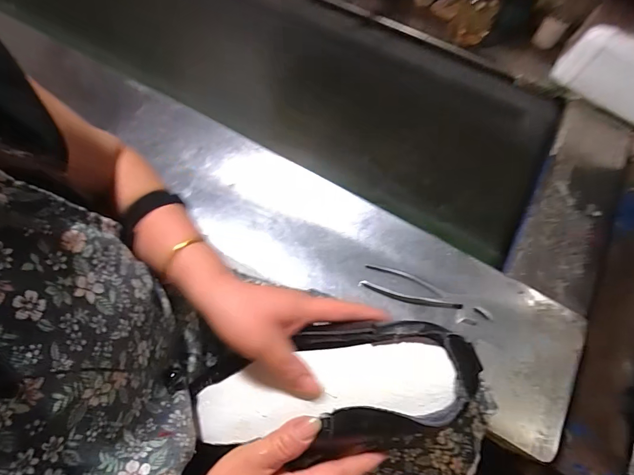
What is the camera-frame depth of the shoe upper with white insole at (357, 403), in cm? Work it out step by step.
Opposite edges: (195, 419), (480, 362)
Physical size across the view ≈ 25.1 cm
Size in the image = √((480 − 195)² + (419 − 362)²) = 291 px
Focal length ≈ 370 px
Depth = focal length × physical size / size in the image = 370 × 25.1 / 291 = 31.9 cm
